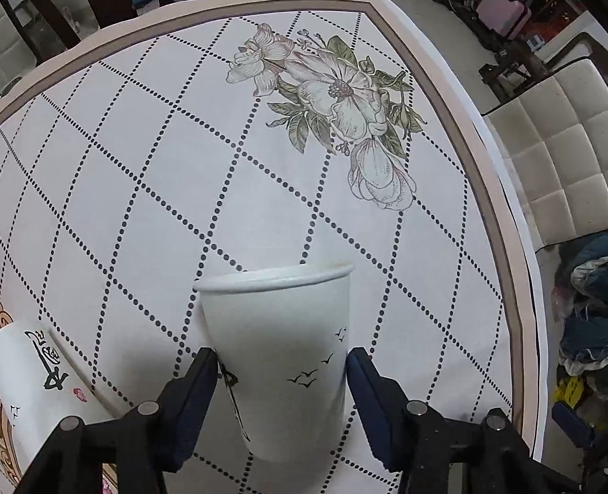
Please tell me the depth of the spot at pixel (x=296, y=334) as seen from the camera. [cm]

approx. 9.5 cm

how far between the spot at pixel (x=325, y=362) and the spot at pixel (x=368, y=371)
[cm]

approx. 1.7 cm

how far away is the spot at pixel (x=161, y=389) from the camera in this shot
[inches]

approx. 5.5 in

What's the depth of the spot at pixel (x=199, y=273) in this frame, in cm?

approx. 15.7 cm

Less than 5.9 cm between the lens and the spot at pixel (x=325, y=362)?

no

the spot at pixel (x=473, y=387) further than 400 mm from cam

no

